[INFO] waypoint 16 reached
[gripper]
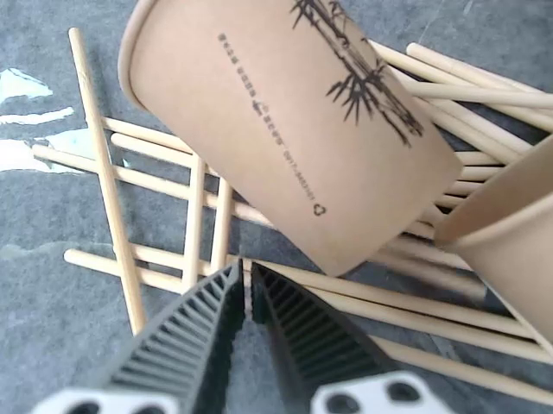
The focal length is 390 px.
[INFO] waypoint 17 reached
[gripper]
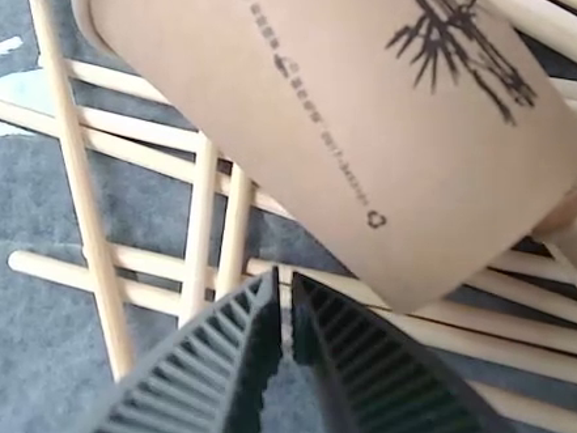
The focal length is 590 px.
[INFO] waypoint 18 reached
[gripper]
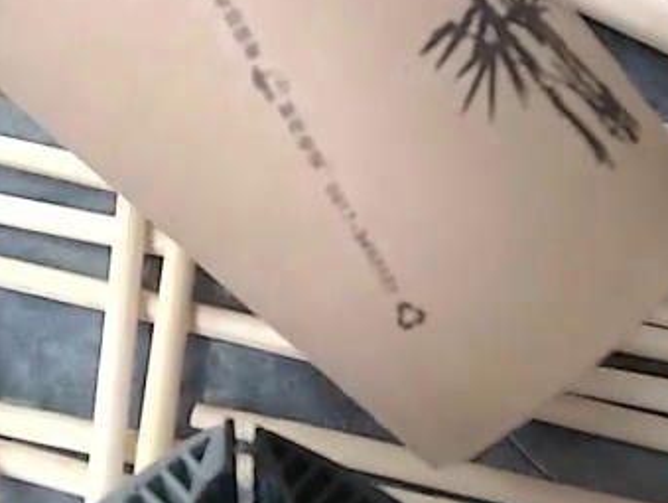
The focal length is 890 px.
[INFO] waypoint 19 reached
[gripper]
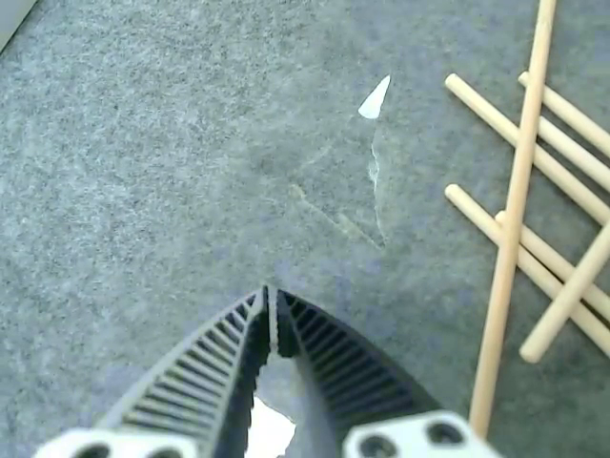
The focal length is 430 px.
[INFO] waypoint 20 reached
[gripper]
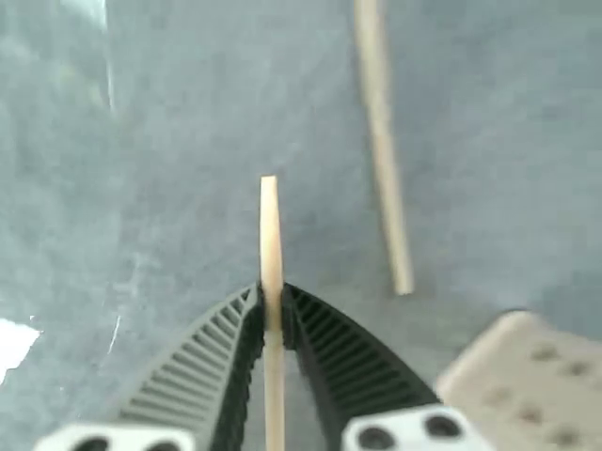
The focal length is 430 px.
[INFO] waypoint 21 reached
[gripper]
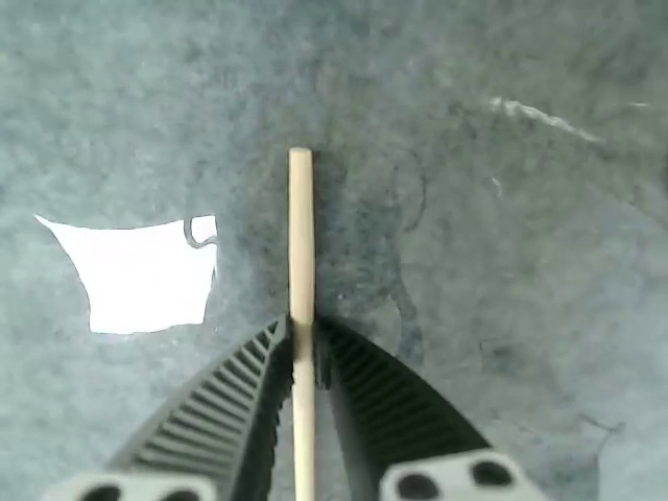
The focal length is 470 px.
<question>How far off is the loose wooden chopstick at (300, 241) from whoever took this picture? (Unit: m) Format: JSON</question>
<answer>{"result_m": 0.12}</answer>
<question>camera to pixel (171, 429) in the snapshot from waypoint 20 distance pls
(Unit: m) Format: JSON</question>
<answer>{"result_m": 0.07}</answer>
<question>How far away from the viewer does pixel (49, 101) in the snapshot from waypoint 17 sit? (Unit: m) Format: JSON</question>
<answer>{"result_m": 0.15}</answer>
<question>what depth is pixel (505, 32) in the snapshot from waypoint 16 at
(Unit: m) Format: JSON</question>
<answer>{"result_m": 0.14}</answer>
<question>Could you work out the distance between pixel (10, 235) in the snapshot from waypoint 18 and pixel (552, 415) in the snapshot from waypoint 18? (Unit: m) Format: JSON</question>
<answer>{"result_m": 0.09}</answer>
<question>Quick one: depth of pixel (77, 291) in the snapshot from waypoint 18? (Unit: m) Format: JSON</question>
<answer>{"result_m": 0.14}</answer>
